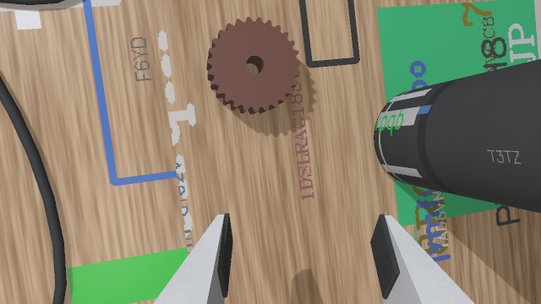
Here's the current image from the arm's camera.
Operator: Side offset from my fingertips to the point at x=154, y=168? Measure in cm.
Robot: left 6.9
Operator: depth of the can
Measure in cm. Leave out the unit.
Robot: 12.2
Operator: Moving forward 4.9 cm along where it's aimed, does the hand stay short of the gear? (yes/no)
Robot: yes
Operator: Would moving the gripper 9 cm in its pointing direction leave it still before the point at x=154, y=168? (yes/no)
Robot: no
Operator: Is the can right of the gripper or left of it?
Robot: right
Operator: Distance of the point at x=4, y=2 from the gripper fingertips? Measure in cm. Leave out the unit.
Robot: 16.3
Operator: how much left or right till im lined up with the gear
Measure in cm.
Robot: left 1.7
